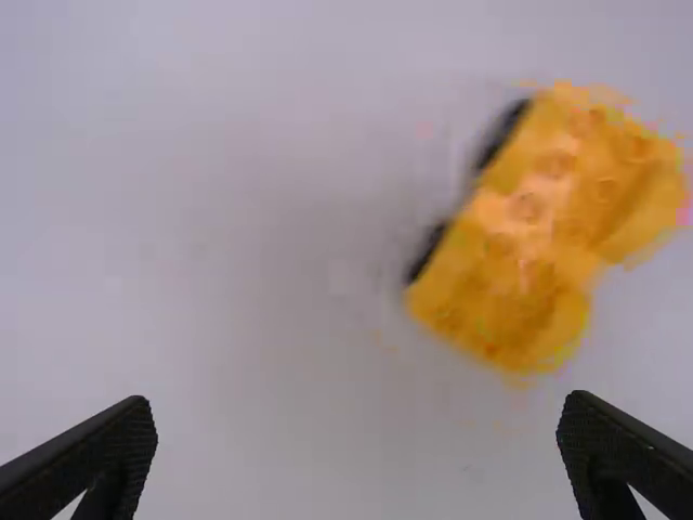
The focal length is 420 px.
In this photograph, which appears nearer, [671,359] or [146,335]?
[671,359]

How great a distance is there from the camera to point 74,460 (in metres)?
0.07

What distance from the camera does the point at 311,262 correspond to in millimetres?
188

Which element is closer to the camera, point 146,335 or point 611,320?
point 611,320

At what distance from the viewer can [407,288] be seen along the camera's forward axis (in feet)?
0.60

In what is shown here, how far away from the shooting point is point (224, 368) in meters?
0.20

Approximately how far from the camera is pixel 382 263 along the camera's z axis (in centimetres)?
18.4

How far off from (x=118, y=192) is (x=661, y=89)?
0.759 feet

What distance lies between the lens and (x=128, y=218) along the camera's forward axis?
19.7cm

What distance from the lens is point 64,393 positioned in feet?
0.72

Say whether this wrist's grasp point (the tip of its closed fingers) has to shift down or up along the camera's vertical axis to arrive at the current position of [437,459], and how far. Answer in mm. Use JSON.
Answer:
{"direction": "down", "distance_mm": 56}

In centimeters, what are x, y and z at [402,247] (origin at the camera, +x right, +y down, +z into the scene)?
(2.0, -0.7, 18.2)

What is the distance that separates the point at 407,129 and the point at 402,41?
3.4cm

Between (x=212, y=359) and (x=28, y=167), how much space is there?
0.13m

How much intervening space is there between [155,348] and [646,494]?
0.659 ft

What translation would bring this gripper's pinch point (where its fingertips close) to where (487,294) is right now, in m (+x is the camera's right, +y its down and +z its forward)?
(0.049, -0.023, 0.063)

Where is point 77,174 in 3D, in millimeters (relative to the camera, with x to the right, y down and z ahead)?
(-131, -42, 197)

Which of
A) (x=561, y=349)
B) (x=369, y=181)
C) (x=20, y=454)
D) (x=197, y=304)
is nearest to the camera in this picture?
(x=561, y=349)

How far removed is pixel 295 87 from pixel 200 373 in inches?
5.50

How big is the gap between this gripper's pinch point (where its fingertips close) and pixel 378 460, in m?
0.12

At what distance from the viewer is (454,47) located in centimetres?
16.6

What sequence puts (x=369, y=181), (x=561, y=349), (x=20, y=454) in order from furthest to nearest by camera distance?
1. (x=20, y=454)
2. (x=369, y=181)
3. (x=561, y=349)

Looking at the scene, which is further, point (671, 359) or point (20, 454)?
point (20, 454)

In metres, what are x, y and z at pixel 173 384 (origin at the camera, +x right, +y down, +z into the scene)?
(-0.090, 0.059, 0.208)

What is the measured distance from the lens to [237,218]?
190 mm

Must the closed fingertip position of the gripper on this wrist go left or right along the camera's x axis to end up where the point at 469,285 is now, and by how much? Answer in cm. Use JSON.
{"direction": "right", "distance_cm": 4.2}

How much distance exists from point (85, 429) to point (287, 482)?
0.16m
